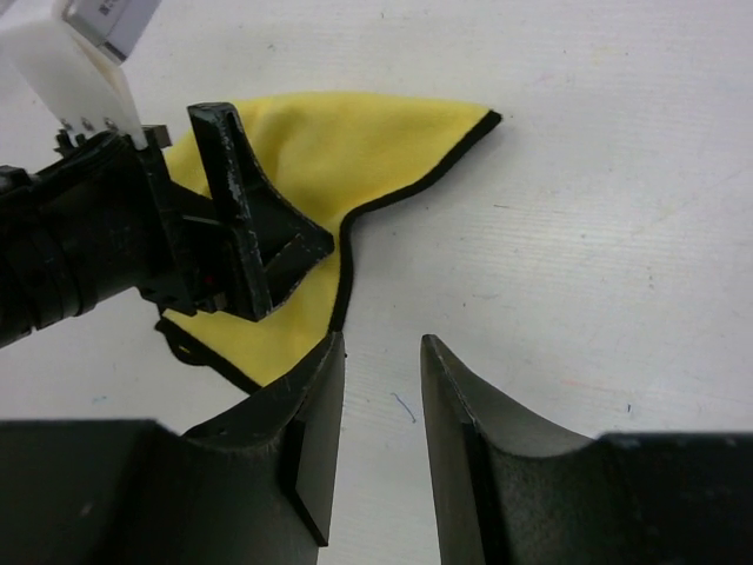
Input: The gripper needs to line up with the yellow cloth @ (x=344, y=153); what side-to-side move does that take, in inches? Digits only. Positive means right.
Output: -1.0
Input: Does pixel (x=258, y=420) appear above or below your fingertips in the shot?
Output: Below.
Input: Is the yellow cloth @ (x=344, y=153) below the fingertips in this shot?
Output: No.
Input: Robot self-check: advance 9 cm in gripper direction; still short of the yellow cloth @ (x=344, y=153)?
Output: Yes.
